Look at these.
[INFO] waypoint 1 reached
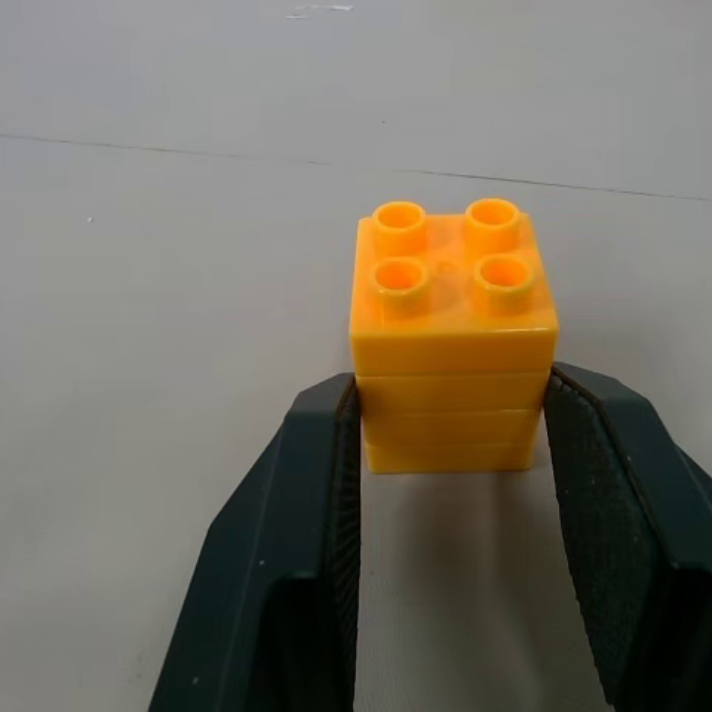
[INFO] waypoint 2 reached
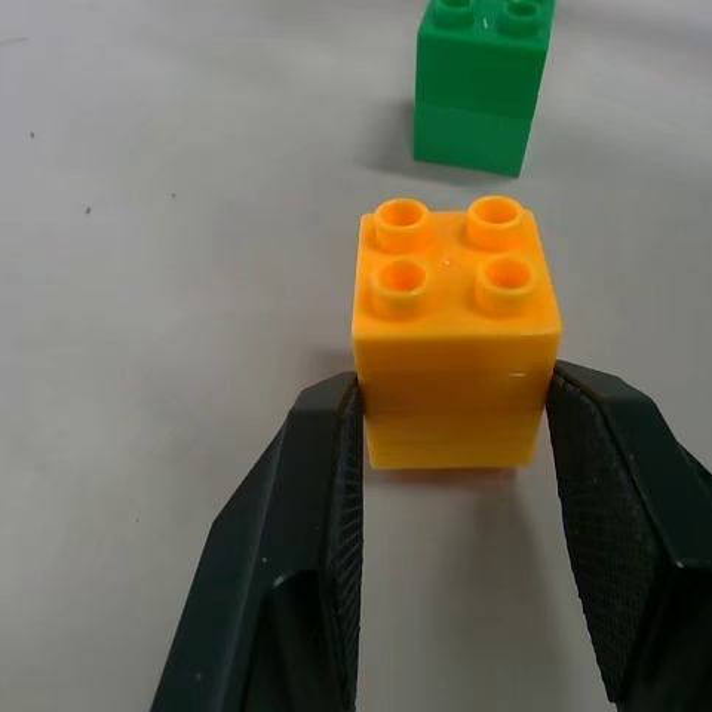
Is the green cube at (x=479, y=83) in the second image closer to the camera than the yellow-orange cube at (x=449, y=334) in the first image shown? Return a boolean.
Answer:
false
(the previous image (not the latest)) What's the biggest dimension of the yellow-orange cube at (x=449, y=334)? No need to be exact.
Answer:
2 inches
